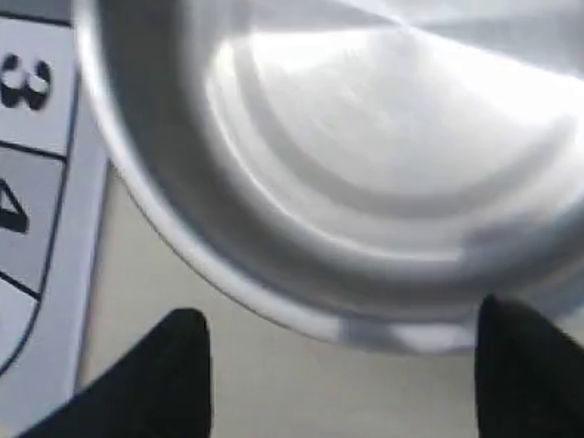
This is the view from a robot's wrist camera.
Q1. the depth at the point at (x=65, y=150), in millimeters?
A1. Close to 261 mm.

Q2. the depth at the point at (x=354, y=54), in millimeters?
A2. Close to 231 mm.

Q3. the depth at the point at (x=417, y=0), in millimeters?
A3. Close to 225 mm.

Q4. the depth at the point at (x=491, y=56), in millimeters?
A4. Close to 220 mm.

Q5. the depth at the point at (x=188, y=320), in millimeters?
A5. Close to 110 mm.

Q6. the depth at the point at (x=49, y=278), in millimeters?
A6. Close to 266 mm.

